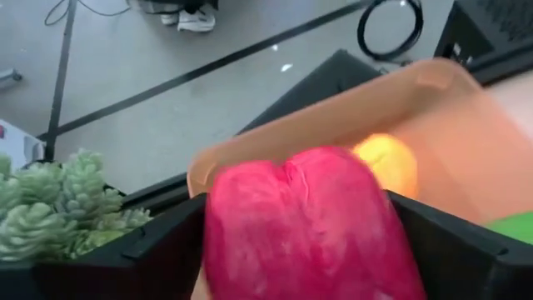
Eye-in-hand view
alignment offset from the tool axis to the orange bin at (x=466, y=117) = right: 0.117 m, up: 0.018 m
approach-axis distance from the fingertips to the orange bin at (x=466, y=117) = 0.073 m
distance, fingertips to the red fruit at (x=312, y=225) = 0.031 m
